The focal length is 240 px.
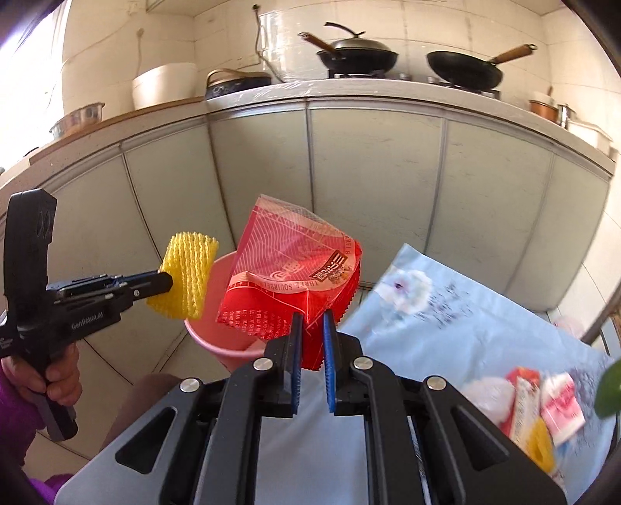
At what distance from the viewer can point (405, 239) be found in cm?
75.6

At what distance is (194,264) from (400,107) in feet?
2.05

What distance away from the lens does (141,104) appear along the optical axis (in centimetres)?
69.3

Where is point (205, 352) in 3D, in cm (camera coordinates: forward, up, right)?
(75.9, -34.9, -38.5)

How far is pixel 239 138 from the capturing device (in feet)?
2.38

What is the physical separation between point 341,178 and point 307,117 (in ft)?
0.70

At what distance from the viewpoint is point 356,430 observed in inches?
7.06

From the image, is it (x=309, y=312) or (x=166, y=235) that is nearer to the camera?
(x=309, y=312)

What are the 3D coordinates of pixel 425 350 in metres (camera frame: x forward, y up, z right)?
(0.243, -0.110, 0.135)

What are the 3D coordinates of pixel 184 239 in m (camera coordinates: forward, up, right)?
(0.205, 0.016, -0.121)

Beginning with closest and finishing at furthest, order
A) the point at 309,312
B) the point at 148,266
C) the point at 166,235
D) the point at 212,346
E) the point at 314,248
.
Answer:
the point at 309,312, the point at 314,248, the point at 212,346, the point at 148,266, the point at 166,235

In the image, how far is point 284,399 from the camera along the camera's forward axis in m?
0.07

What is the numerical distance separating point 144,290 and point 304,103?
65.4 cm

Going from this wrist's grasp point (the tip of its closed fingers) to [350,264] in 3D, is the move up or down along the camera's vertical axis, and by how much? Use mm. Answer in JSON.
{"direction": "up", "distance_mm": 32}

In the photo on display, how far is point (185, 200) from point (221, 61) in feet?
3.38

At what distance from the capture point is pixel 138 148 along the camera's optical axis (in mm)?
480

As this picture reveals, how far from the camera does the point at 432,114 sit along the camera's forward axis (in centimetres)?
50.0

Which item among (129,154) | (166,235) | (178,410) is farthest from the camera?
(166,235)

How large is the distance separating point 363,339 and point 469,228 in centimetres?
61.8

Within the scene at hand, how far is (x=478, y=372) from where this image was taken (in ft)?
0.67

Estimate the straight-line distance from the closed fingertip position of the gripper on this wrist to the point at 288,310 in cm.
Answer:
1.5

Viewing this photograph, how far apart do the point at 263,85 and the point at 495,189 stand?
932mm

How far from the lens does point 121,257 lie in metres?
0.50

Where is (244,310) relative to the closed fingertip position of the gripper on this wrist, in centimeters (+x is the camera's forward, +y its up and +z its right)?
(0.2, 0.6, -3.9)

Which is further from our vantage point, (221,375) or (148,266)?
(221,375)

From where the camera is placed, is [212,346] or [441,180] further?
[441,180]

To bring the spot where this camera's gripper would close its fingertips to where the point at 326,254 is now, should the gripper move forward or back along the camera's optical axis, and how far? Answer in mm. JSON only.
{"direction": "forward", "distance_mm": 20}
